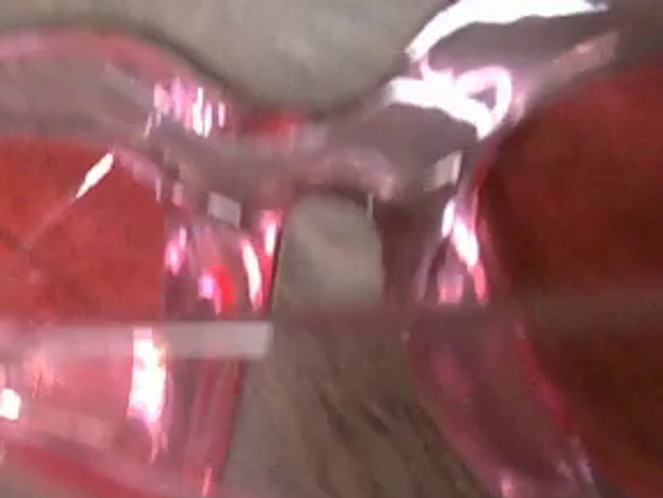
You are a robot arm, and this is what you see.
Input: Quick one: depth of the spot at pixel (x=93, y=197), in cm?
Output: 8.6 cm
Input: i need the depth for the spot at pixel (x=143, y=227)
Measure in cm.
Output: 8.4 cm
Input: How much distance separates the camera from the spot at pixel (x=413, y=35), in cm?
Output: 6.4 cm
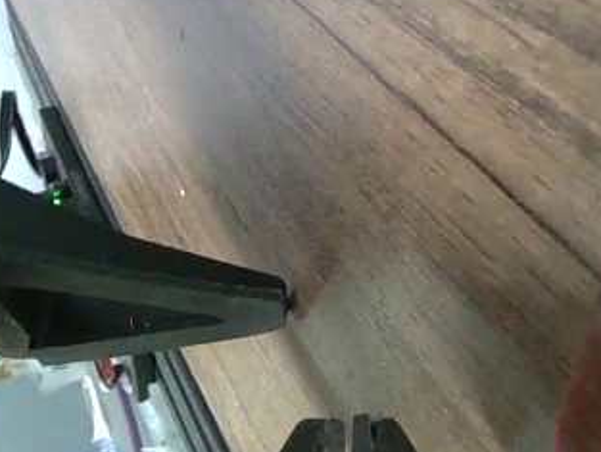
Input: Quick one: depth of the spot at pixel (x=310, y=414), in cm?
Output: 16.9 cm
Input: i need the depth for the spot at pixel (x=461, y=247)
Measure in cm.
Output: 9.4 cm
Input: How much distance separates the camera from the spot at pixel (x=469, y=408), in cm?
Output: 10.3 cm
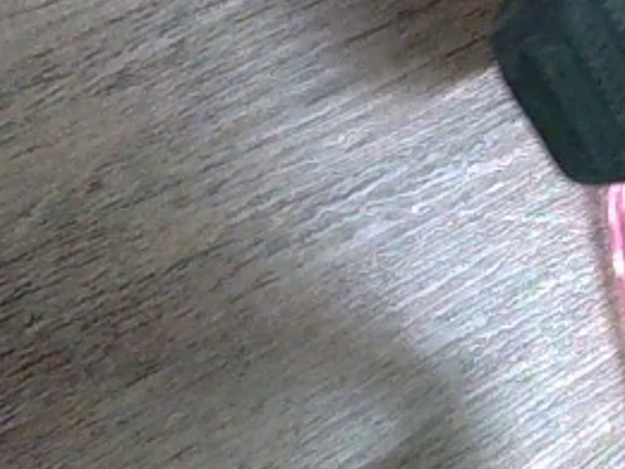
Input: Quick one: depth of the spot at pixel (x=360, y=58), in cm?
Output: 9.7 cm
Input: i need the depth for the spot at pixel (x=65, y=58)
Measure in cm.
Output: 8.8 cm
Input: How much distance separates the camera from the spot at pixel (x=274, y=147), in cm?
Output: 9.6 cm
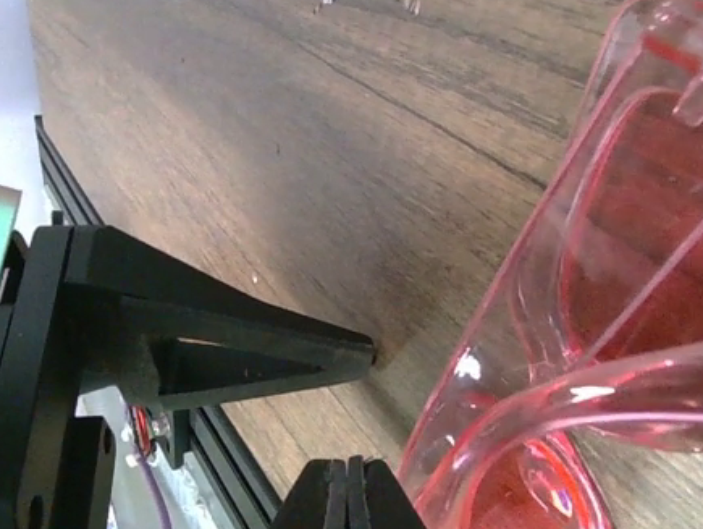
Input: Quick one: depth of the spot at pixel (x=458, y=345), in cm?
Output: 14.4 cm
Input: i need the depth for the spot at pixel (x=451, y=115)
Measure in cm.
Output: 13.0 cm
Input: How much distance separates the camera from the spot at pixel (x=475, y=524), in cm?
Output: 14.9 cm
